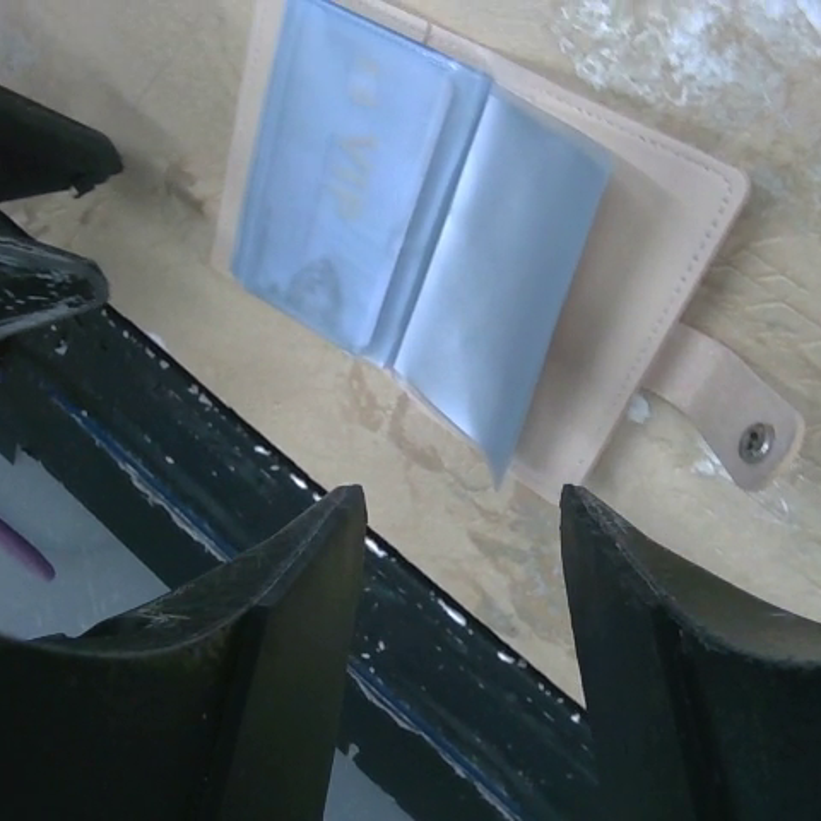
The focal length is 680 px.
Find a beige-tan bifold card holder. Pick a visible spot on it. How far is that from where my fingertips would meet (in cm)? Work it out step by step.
Where the fingertips would meet: pixel (458, 502), depth: about 14.9 cm
Beige-tan bifold card holder: pixel (483, 231), depth: about 18.5 cm
Ahead = object depth - fingertip depth = 18.5 - 14.9 = 3.6 cm
Right of the fingertips: about 0.6 cm
Down from the fingertips: about -7.0 cm
Total distance = sqrt(ahead^2 + right^2 + down^2) = sqrt(3.6^2 + 0.6^2 + (-7.0)^2) = 7.9 cm
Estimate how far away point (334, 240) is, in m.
0.210
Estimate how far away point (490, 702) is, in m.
0.260
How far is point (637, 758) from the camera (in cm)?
8.4
